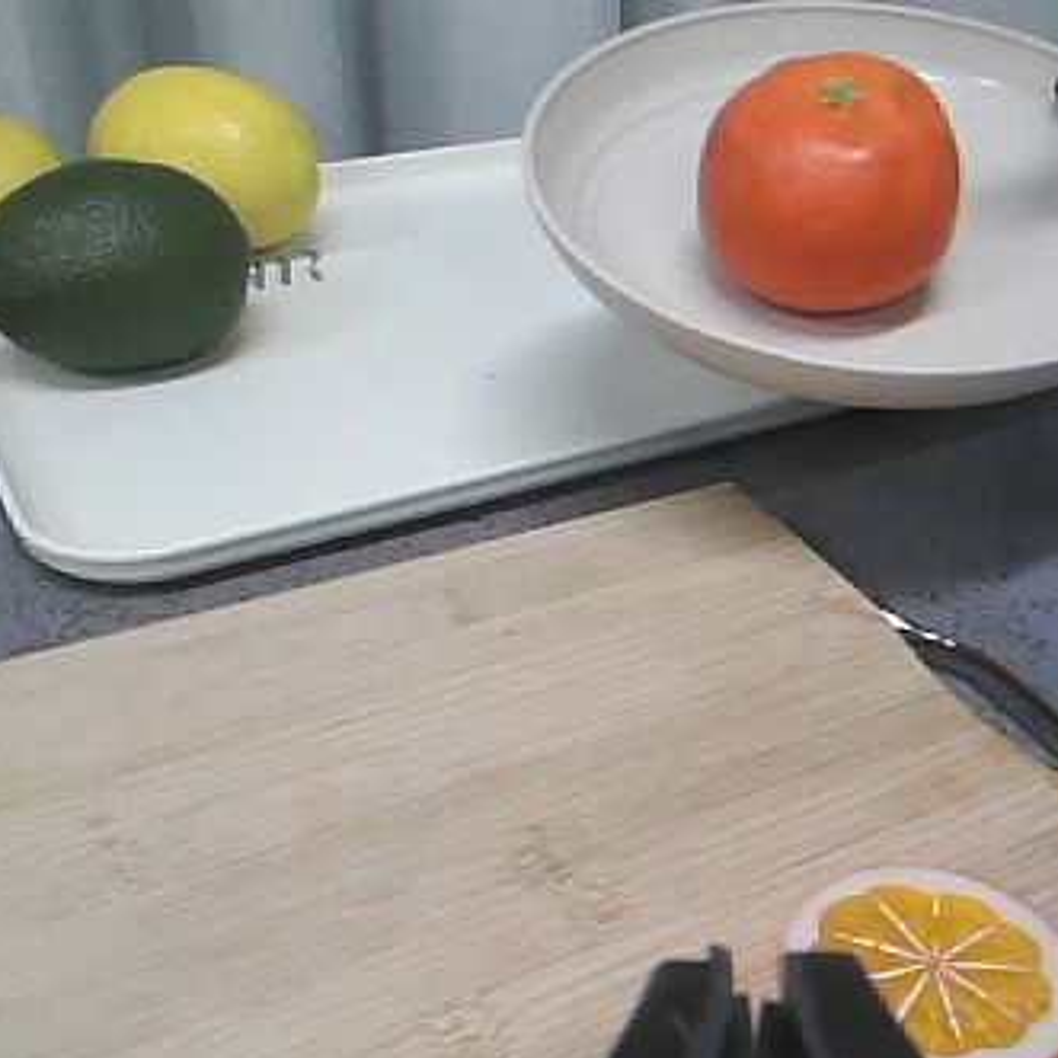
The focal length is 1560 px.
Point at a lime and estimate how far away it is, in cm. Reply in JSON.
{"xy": [107, 270], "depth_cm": 48.0}
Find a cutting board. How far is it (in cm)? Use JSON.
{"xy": [186, 957], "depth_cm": 30.4}
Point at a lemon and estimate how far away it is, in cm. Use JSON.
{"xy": [215, 126], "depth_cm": 55.8}
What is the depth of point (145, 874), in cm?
32.2
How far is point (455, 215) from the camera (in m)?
0.647
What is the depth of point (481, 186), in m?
0.675
